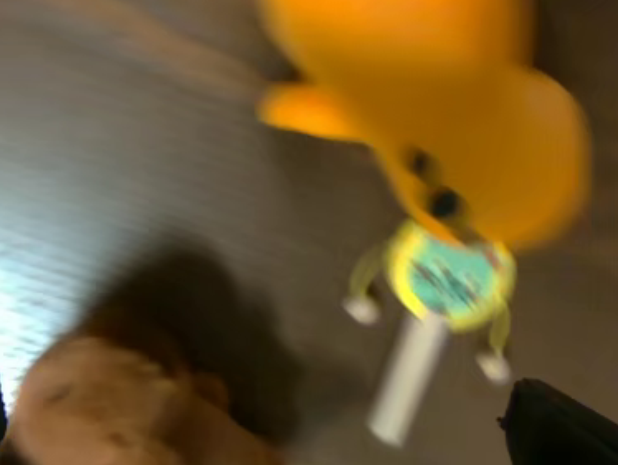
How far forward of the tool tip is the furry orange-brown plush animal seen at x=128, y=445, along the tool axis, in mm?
49

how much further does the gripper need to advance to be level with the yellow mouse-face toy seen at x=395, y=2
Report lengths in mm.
89

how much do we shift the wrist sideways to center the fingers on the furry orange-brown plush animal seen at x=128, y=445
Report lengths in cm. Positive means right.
-3.8

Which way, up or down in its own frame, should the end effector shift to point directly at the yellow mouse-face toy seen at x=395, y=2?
up

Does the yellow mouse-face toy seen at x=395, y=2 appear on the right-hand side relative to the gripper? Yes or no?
Yes

